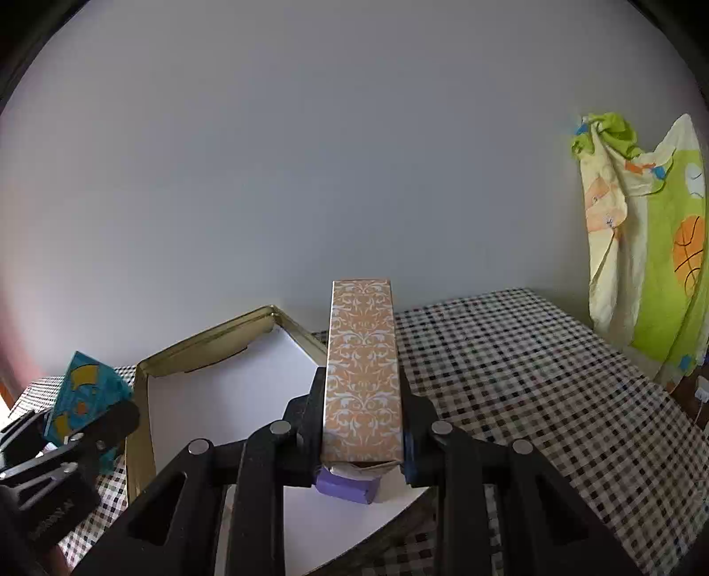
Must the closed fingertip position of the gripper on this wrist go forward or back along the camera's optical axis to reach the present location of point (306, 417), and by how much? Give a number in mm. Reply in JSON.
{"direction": "back", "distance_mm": 44}

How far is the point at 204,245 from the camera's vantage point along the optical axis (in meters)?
0.285

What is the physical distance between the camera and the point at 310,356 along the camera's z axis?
27.6 cm

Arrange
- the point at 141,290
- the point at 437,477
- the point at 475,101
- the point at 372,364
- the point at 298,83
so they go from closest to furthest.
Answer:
1. the point at 437,477
2. the point at 372,364
3. the point at 298,83
4. the point at 475,101
5. the point at 141,290

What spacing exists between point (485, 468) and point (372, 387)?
0.159ft

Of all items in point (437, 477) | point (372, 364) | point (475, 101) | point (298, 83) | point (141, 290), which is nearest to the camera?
point (437, 477)

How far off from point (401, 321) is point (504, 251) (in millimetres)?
186

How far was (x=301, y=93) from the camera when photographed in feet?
0.752

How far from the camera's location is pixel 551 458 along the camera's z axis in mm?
134

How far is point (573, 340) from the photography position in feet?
0.780

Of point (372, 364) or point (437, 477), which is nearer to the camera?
point (437, 477)

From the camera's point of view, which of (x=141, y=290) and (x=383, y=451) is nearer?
(x=383, y=451)

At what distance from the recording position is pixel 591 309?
302 mm

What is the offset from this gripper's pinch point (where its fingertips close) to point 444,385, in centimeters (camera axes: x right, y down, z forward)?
(7.8, 3.6, 10.2)

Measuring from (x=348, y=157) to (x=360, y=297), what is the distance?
0.222 metres

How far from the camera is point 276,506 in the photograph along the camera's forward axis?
1.95 inches

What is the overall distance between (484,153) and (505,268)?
0.556 ft

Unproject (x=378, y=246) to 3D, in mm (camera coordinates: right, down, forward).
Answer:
(26, -71, 324)

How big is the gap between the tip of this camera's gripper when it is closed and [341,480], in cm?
6.5

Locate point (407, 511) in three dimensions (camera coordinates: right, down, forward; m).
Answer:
(0.023, 0.094, 0.097)

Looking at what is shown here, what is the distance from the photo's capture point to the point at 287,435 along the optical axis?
0.075 metres

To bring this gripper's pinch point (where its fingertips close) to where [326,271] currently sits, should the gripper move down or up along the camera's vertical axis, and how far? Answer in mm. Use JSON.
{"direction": "up", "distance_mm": 77}

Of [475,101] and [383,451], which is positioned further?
[475,101]

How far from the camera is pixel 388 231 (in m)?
0.318

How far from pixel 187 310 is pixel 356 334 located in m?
0.309

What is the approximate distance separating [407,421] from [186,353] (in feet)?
0.937

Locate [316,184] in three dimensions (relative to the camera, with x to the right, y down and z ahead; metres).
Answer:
(-0.045, -0.134, 0.281)
